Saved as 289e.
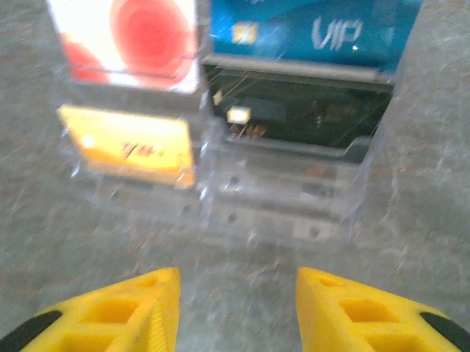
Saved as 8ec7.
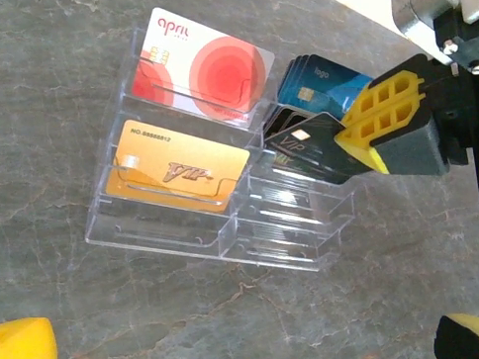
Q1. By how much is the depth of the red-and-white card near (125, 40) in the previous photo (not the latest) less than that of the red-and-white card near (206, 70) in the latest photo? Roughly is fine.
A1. 93mm.

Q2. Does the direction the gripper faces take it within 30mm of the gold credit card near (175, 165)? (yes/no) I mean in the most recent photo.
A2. No.

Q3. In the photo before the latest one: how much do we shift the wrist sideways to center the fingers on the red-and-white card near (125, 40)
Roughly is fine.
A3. Left: 64mm.

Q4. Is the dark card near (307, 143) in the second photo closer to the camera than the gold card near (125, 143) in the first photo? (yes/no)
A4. No.

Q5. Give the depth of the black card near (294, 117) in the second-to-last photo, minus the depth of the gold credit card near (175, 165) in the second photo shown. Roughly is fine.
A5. -102mm.

